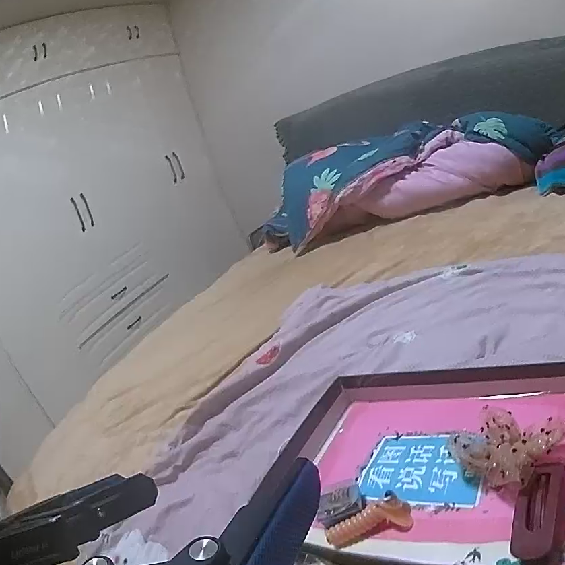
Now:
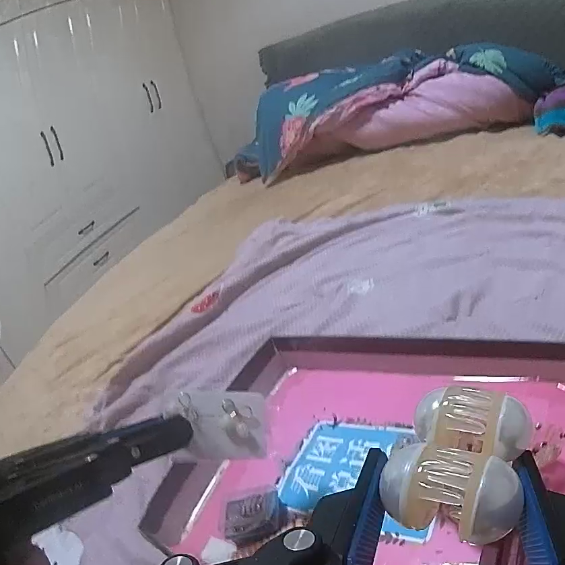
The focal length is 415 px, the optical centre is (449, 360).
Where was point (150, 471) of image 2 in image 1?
[239, 484]
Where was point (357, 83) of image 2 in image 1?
[374, 157]
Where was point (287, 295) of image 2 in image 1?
[342, 347]
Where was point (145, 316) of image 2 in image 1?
[202, 370]
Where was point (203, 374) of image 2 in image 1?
[276, 410]
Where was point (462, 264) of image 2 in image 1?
[485, 314]
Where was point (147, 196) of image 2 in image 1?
[176, 264]
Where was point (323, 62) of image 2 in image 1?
[338, 135]
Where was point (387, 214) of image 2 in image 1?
[418, 277]
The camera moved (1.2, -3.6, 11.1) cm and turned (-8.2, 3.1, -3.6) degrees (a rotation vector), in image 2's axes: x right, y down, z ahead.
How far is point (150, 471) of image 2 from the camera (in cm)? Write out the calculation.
Match in image 1: (239, 484)
Lens distortion: too large to triangulate
Depth by eye: about 31.2 cm
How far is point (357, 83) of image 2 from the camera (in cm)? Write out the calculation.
Match in image 1: (374, 157)
Lens distortion: too large to triangulate
Depth by eye: about 104.4 cm
